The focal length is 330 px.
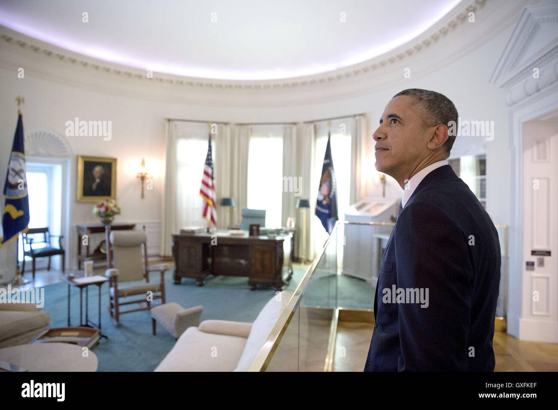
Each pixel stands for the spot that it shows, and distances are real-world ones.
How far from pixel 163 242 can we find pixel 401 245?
886cm

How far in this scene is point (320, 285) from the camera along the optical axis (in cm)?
326

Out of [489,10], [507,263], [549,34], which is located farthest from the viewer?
[489,10]

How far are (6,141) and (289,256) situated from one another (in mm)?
6270

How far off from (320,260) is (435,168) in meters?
1.80

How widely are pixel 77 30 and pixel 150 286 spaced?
579 cm

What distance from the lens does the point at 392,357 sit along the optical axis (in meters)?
1.06

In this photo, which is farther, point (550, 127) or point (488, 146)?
point (488, 146)

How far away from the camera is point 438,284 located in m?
0.87

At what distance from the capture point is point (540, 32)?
3.76 meters

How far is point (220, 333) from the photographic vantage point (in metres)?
3.14

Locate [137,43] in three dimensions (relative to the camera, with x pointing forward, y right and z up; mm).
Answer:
(7535, -3193, 3650)

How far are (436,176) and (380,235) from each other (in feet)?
15.6

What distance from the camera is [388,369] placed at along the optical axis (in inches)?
42.2

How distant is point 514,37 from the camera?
13.7ft

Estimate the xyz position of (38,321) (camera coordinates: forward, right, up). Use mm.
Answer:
(3602, -2599, -1257)

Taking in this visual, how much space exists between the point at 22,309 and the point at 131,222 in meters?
5.02

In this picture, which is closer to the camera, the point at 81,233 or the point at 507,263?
the point at 507,263

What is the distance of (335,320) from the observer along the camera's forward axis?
460 cm

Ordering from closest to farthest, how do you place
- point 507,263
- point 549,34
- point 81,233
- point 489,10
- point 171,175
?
point 549,34 → point 507,263 → point 489,10 → point 81,233 → point 171,175

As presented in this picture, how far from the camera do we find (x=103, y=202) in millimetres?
8000

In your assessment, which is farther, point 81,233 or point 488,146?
point 81,233

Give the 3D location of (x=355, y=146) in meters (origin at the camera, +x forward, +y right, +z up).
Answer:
(8.05, 1.84, 1.43)
